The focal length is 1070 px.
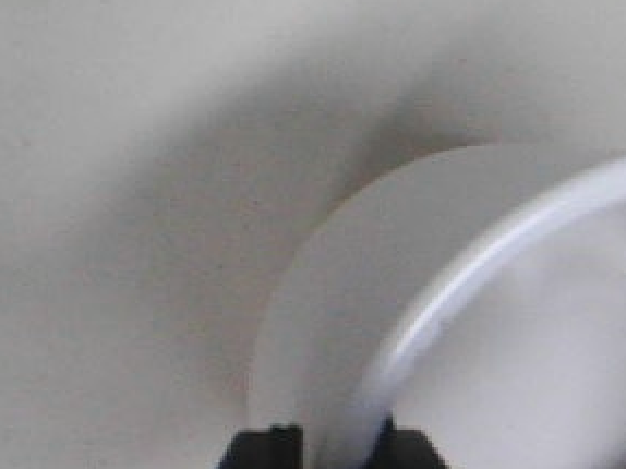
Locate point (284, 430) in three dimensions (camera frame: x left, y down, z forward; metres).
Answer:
(0.003, 0.022, 0.117)

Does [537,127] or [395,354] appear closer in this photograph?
[395,354]

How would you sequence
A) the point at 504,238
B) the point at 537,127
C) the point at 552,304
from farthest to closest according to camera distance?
the point at 537,127 > the point at 552,304 > the point at 504,238

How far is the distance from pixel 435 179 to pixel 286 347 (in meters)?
0.041

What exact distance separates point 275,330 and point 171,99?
4.8 cm

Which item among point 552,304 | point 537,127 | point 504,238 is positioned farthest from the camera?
point 537,127

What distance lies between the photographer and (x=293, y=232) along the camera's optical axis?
0.678ft

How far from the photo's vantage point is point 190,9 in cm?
20.4

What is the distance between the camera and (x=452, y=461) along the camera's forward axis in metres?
0.198

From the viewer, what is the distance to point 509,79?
0.707ft

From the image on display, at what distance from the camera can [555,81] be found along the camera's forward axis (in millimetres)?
217

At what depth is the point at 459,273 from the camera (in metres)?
0.105

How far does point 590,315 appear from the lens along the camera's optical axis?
195 mm

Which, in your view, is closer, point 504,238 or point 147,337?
point 504,238

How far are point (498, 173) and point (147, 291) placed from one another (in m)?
0.069

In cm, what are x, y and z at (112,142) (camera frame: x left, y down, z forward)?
(3.7, -1.7, 20.1)

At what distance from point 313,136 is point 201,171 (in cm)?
2.3

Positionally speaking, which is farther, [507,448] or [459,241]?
[507,448]

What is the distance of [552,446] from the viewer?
7.80 inches

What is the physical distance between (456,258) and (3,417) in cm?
11.8

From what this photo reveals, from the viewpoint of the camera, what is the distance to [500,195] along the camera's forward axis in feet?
0.362

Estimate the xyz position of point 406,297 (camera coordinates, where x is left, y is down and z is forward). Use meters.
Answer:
(-0.009, 0.006, 0.107)
